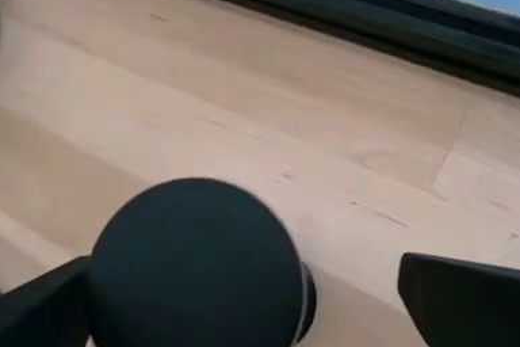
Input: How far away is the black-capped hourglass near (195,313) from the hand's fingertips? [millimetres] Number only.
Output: 24
